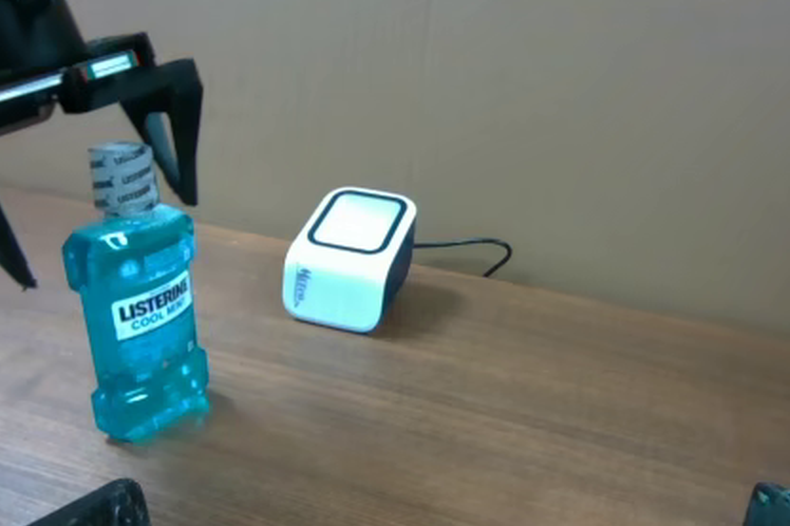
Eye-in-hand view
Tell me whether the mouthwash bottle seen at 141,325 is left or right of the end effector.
Left for the mouthwash bottle seen at 141,325.
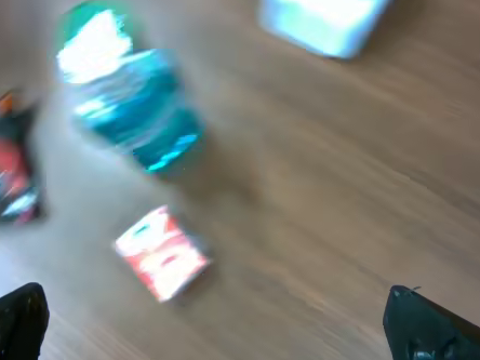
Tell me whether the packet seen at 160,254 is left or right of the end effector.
Left for the packet seen at 160,254.
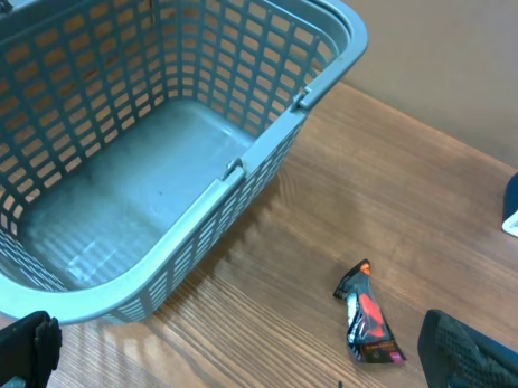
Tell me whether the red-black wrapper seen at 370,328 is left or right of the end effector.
Right for the red-black wrapper seen at 370,328.
